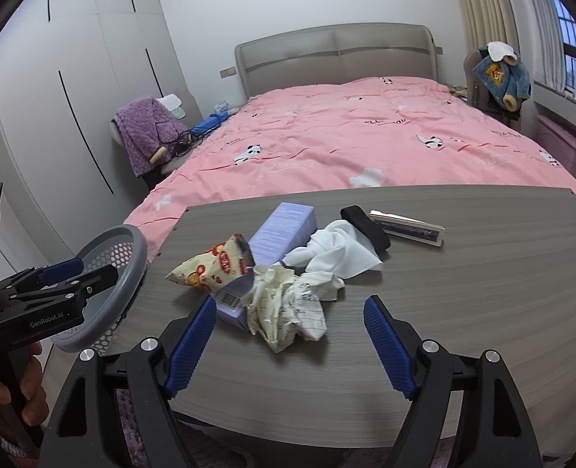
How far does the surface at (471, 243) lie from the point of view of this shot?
20.8 cm.
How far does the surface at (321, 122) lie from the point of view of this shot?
84.0 cm.
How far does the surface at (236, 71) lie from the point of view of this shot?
195.4 cm.
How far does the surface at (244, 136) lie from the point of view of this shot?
91.4 cm.
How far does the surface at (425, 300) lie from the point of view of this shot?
18.2 cm.
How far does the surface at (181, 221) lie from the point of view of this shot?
37.5 cm.
